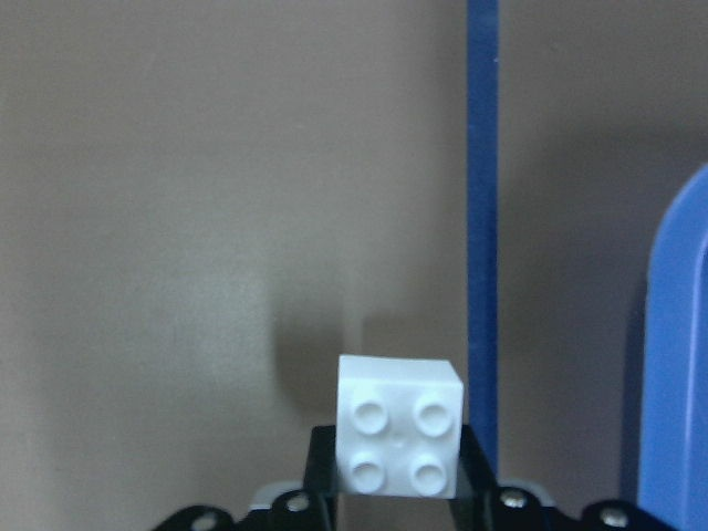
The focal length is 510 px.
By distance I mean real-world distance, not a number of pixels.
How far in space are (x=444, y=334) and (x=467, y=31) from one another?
10.8 centimetres

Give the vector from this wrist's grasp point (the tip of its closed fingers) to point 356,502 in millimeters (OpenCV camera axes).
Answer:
(-13, 34, 39)

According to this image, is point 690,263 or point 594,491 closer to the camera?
point 690,263

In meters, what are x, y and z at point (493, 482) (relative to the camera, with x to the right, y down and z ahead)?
(0.032, 0.052, 0.122)

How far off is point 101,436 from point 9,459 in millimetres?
37

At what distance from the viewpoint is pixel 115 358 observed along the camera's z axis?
192mm

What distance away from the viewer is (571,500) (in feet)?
0.639

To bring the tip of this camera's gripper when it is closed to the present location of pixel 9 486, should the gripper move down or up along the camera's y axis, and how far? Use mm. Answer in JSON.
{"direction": "down", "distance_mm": 27}

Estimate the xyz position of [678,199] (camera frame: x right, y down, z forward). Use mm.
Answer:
(73, -15, 117)

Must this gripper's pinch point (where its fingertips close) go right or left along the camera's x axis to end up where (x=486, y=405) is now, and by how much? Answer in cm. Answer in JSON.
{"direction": "right", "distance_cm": 3.6}

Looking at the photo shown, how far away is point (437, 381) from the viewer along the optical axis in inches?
5.07

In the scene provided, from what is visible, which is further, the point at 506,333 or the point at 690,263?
the point at 506,333

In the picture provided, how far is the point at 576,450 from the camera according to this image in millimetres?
192

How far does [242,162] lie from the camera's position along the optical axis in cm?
18.4

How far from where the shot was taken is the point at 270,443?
0.196 metres

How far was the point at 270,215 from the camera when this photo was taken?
18.6cm

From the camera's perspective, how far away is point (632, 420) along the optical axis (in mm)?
190

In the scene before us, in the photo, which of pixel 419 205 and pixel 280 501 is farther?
pixel 419 205

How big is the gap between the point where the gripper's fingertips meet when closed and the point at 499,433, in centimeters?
5.3

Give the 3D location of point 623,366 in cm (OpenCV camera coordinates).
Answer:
(9.7, 3.7, 18.7)

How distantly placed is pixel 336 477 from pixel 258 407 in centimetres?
7.4

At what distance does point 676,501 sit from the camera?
0.125m

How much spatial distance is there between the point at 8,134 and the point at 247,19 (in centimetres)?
9.5

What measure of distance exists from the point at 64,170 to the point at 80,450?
4.17 inches
